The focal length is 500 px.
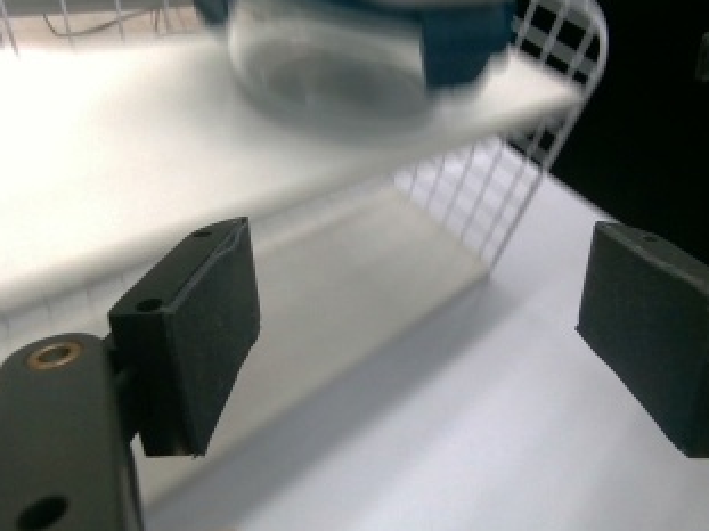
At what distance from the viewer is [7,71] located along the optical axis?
0.229m

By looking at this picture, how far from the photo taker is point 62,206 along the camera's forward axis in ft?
0.585

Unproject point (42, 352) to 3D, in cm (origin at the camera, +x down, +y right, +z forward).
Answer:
(1.2, -4.5, 7.4)

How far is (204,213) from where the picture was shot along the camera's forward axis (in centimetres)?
18.6

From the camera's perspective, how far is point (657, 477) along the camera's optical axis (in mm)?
362

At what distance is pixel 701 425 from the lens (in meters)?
0.076

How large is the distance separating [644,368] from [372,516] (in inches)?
10.51

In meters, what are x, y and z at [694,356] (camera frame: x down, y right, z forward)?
(0.015, 0.054, 0.075)

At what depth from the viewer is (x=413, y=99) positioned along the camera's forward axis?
0.829 ft

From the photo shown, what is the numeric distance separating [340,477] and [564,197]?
455 mm

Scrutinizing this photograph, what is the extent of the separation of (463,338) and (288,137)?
0.851ft

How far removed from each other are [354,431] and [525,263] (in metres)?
0.265

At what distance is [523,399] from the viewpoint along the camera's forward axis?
389 millimetres

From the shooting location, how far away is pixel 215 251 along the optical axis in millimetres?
90

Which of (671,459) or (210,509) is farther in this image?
(671,459)

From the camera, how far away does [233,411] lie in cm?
32.9

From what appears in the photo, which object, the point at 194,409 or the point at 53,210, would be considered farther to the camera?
the point at 53,210

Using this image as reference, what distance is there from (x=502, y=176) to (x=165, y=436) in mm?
583

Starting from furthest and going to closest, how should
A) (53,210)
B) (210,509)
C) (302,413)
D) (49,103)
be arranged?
1. (302,413)
2. (210,509)
3. (49,103)
4. (53,210)

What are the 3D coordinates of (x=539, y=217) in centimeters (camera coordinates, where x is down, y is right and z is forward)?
(-5.6, 21.7, 56.7)

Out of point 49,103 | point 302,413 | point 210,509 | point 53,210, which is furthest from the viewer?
point 302,413

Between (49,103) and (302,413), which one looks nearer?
(49,103)
